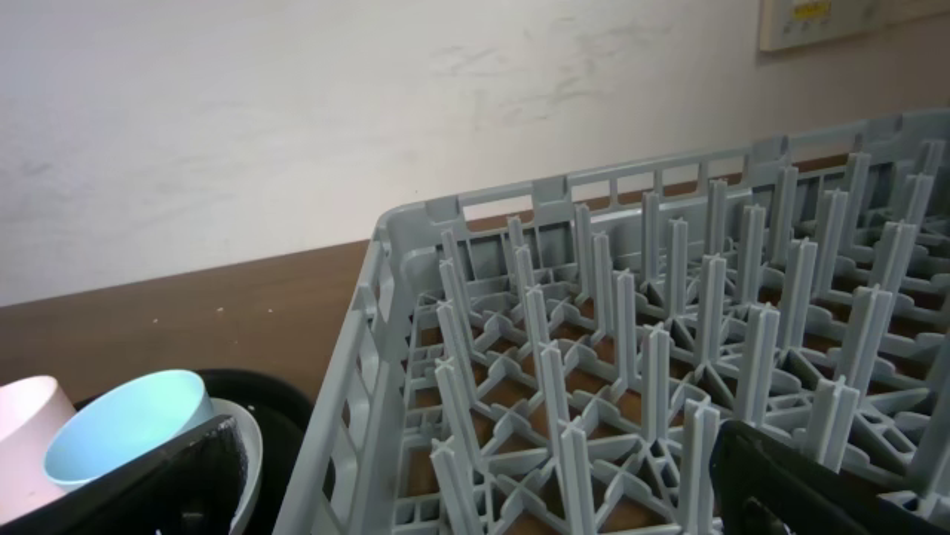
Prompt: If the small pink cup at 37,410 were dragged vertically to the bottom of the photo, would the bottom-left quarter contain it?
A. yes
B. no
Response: A. yes

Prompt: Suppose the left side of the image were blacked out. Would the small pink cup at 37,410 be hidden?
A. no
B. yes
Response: B. yes

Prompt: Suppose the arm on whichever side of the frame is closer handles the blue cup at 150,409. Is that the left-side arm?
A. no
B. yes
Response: B. yes

